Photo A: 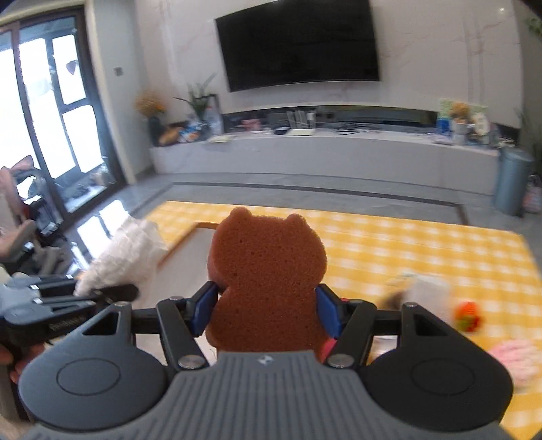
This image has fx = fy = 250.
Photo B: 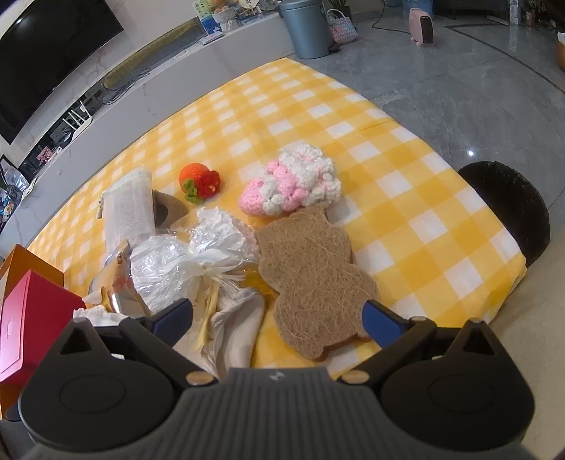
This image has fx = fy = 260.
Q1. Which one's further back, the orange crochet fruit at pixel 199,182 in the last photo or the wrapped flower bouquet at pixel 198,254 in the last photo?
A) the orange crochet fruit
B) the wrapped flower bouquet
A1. A

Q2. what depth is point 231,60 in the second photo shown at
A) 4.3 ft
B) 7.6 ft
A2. A

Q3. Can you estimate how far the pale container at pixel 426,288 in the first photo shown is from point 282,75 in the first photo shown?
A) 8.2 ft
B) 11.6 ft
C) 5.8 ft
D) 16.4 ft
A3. C

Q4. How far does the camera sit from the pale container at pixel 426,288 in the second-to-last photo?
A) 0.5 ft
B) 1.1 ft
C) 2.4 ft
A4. B

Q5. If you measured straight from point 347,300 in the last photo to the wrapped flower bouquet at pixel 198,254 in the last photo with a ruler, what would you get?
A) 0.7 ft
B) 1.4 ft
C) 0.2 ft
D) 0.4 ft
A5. D

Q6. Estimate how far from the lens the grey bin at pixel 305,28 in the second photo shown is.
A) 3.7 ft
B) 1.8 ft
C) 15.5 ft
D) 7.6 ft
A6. A

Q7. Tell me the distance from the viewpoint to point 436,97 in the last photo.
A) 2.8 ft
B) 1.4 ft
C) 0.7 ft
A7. A

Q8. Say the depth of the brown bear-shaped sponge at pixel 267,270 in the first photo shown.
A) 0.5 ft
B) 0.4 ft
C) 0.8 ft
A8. B

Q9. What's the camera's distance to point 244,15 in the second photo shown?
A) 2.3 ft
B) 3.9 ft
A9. B

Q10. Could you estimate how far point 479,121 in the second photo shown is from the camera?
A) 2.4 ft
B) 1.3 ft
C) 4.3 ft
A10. A

